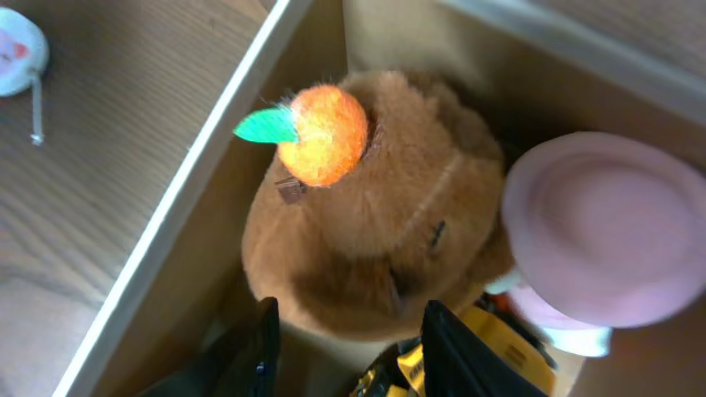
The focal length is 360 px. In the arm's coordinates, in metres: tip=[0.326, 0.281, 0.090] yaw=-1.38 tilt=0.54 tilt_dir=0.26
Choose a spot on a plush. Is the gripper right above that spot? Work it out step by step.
Plush: pixel (383, 240)
Spot straight below the gripper: (351, 313)
Offset right in the image ≈ 0.011 m
Offset up in the image ≈ 0.023 m
Image right, in the arm's axes = (cos(yaw), sin(yaw)) = (cos(-1.38), sin(-1.38)) = (0.190, -0.982)
Image up, in the arm's axes = (-sin(yaw), cos(yaw)) = (0.982, 0.190)
Move = offset right × image right + offset up × image up = 0.011 × (0.190, -0.982) + 0.023 × (0.982, 0.190) = (0.025, -0.006) m
New position = tip + move = (0.326, 0.281) + (0.025, -0.006) = (0.351, 0.275) m
Distance to move = √(0.025² + (-0.006)²) = 0.026 m
Lined up (within 0.02 m)? 0.026 ≥ 0.02, so no
